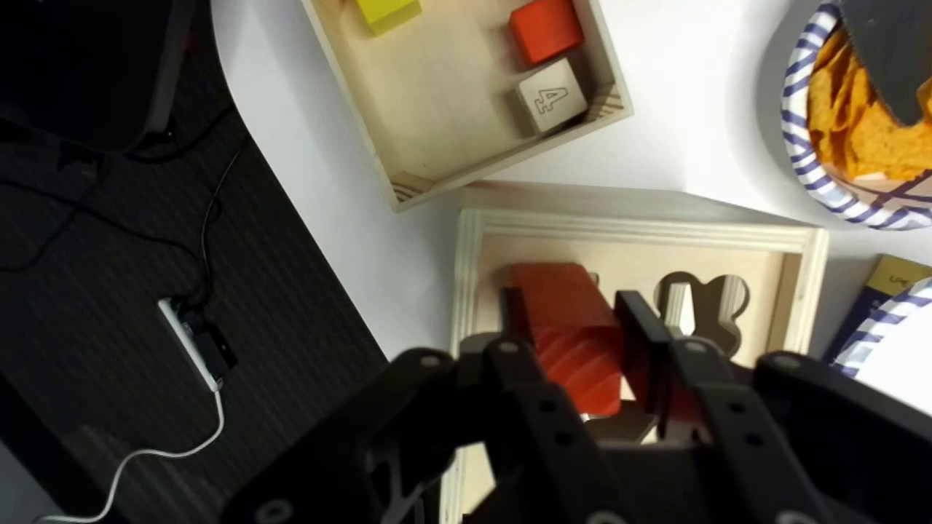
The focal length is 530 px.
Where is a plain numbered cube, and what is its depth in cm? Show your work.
Position in the image: (552, 96)
Opposite edges: (526, 109), (578, 84)
Span in the image = √((578 - 526)² + (109 - 84)²) = 58 px
Real span ≈ 3.1 cm
Distance from the camera = focal length · real span / span in the image = 530 · 3.1 / 58 = 28.3 cm
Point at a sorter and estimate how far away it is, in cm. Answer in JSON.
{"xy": [641, 231], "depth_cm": 20.2}
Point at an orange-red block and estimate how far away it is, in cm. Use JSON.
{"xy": [571, 299], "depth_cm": 17.3}
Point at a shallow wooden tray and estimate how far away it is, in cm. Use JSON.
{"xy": [444, 185], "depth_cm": 27.7}
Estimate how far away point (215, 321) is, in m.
1.204
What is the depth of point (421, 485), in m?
0.114
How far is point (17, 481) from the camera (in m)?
1.160
